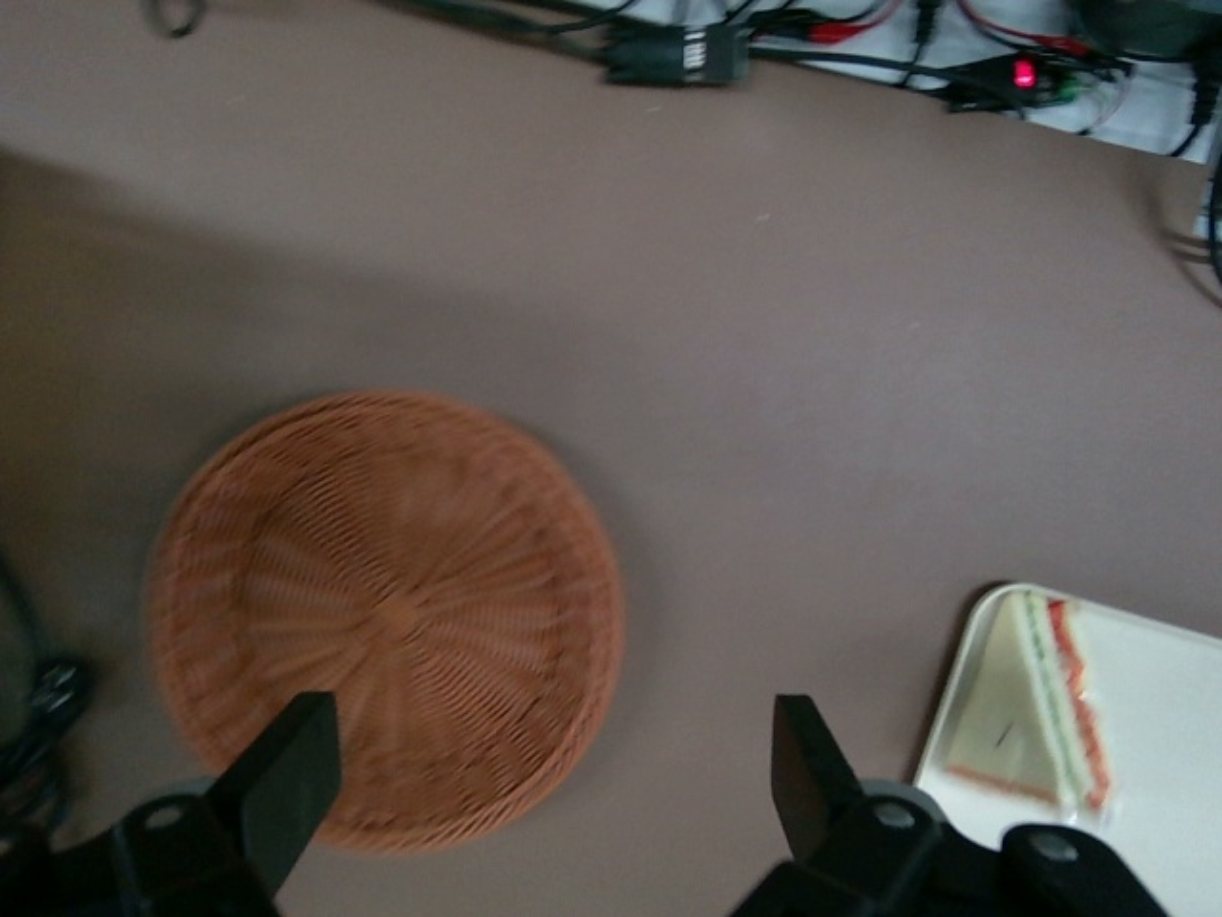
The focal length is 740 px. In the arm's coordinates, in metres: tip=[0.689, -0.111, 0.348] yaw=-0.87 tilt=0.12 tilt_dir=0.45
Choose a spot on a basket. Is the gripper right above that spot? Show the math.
Basket: pixel (392, 553)
Spot straight below the gripper: (580, 529)
Offset right in the image ≈ -0.127 m
Offset up in the image ≈ -0.021 m
Image right, in the arm's axes = (cos(yaw), sin(yaw)) = (cos(-0.87), sin(-0.87)) = (0.645, -0.764)
Image up, in the arm's axes = (-sin(yaw), cos(yaw)) = (0.764, 0.645)
Move = offset right × image right + offset up × image up = -0.127 × (0.645, -0.764) + (-0.021) × (0.764, 0.645) = (-0.098, 0.083) m
New position = tip + move = (0.689, -0.111) + (-0.098, 0.083) = (0.591, -0.028) m
Distance to move = √((-0.098)² + 0.083²) = 0.128 m
Lined up (within 0.02 m)? 0.128 ≥ 0.02, so no
